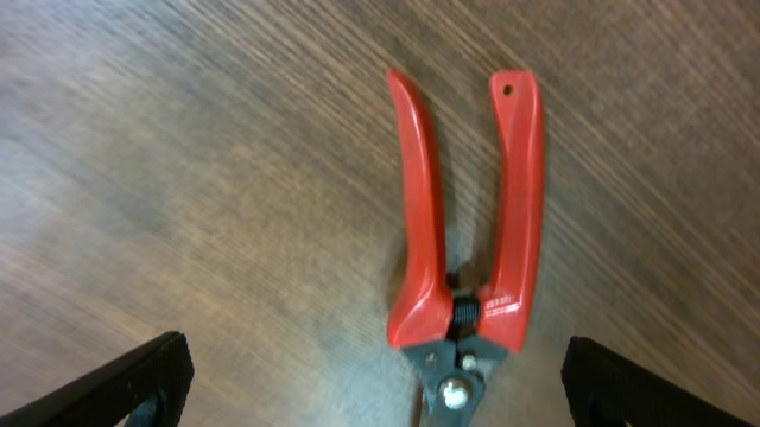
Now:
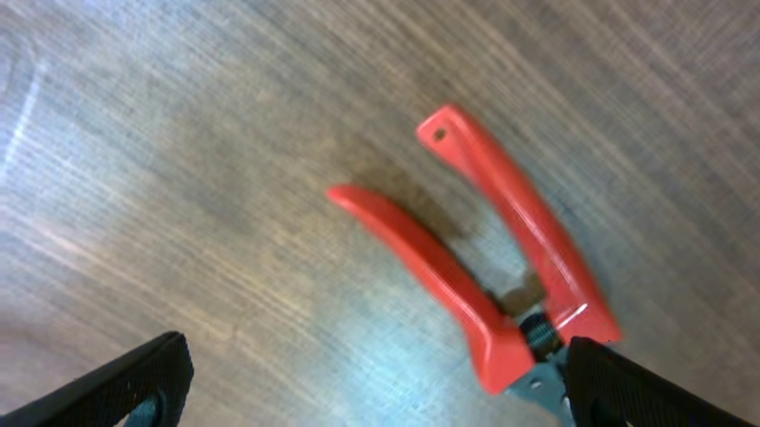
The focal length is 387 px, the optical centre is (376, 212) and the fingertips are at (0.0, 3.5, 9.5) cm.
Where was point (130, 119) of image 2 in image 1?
[46, 127]
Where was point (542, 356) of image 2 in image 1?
[456, 334]
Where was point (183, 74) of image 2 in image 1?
[100, 85]
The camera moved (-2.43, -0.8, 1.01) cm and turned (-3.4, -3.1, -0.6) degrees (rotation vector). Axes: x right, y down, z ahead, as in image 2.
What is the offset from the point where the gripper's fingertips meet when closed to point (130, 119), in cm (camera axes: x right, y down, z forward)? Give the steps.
Same point in image 1: (46, 127)
Lens distortion: small
With the camera's turn undone = (46, 127) rotated by (3.4, 3.1, 0.6) degrees = (77, 104)
Parallax in x = 77 - 130 = -53 px
Pixels from centre = 77 - 376 = -299 px
Depth = (focal length × move right - pixels from centre × move ahead) / parallax = (387 × (-2.43) - (-299) × 1.01) / (-53) = (-940.41 - (-301.99)) / (-53) = -638.42 / (-53) = 12.0 cm
Right of the camera = (x - centre x) × depth / focal length = (130 - 376) × 12.0 / 387 = -7.6 cm
Down from the camera = (y - centre y) × depth / focal length = (119 - 212) × 12.0 / 387 = -2.9 cm
From the fingertips = (right, down, depth) - fingertips = (-7.6, -2.9, 12.0) - (0.0, 3.5, 9.5) = (-7.6, -6.4, 2.5) cm
Between the fingers? no
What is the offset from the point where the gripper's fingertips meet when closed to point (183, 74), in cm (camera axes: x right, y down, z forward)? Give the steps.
Same point in image 1: (100, 85)
Lens distortion: small
With the camera's turn undone = (100, 85) rotated by (3.4, 3.1, 0.6) degrees = (126, 61)
Parallax in x = 126 - 183 = -57 px
Pixels from centre = 126 - 376 = -250 px
Depth = (focal length × move right - pixels from centre × move ahead) / parallax = (387 × (-2.43) - (-250) × 1.01) / (-57) = (-940.41 - (-252.5)) / (-57) = -687.91 / (-57) = 12.1 cm
Right of the camera = (x - centre x) × depth / focal length = (183 - 376) × 12.1 / 387 = -6.0 cm
Down from the camera = (y - centre y) × depth / focal length = (74 - 212) × 12.1 / 387 = -4.3 cm
From the fingertips = (right, down, depth) - fingertips = (-6.0, -4.3, 12.1) - (0.0, 3.5, 9.5) = (-6.0, -7.8, 2.6) cm
Between the fingers? no
